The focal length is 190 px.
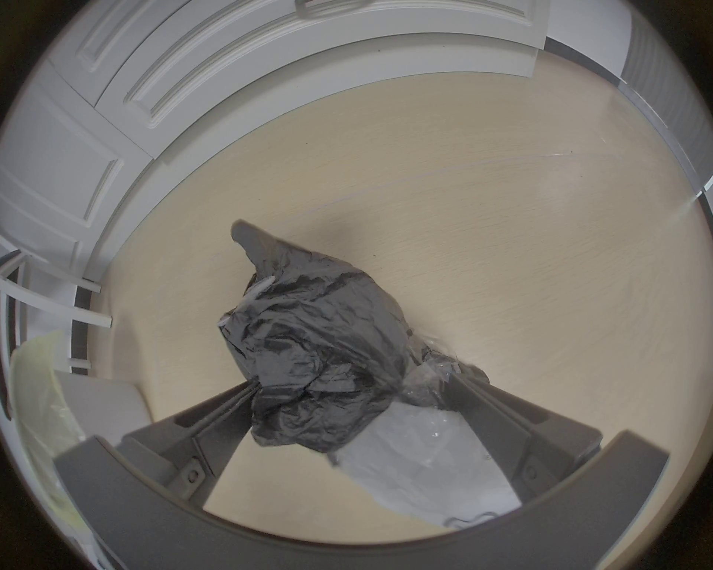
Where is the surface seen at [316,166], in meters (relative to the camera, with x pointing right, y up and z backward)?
(-0.044, 0.132, -0.190)

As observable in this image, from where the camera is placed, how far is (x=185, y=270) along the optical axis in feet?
0.645

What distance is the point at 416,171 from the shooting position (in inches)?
6.38

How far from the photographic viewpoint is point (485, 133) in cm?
16.1

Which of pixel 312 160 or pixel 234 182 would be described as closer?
pixel 312 160

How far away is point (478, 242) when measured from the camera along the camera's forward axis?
0.133 metres

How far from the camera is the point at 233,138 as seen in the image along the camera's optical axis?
269 mm

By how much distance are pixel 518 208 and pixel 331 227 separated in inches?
6.67

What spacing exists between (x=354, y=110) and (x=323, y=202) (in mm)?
172

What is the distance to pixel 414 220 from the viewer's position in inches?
5.85

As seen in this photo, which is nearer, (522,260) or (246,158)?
(522,260)

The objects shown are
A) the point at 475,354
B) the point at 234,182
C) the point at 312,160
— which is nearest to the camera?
the point at 475,354

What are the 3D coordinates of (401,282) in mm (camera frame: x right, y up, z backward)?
(32, 2, -137)

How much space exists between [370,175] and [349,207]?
0.139 ft

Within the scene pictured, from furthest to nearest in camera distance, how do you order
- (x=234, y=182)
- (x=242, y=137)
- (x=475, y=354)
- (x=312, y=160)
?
(x=242, y=137), (x=234, y=182), (x=312, y=160), (x=475, y=354)

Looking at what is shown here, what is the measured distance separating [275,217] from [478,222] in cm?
18.9

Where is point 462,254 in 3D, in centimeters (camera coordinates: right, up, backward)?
(8.0, 2.4, -13.3)

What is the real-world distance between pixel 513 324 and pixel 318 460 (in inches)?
6.87

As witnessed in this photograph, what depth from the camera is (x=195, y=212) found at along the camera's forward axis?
227 mm

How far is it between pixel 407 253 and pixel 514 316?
92 mm

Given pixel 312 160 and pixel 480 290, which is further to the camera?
pixel 312 160

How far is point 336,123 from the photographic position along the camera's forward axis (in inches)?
8.22

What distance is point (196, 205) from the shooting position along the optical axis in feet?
0.762
